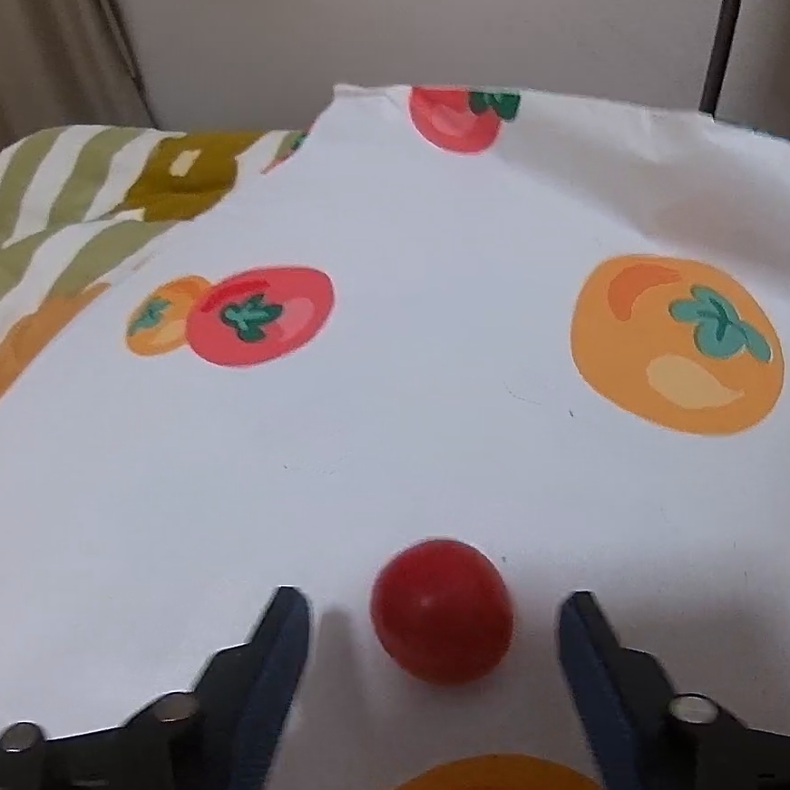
Q: If a sensor reports each object's distance from the lens in meters, which reading would be higher, the round tomato at (261, 314) or the small red tomato at (438, 600)?
A: the round tomato
Q: If the wrist rolled 180 degrees so the camera is upside down, would the small red tomato at (438, 600) show up to the left or right of the round tomato at (261, 314)?
A: left
Q: In photo terms, if a rope tied to the round tomato at (261, 314) is pulled leftwards, does the round tomato at (261, 314) move away from the centre or toward the centre?
A: away from the centre
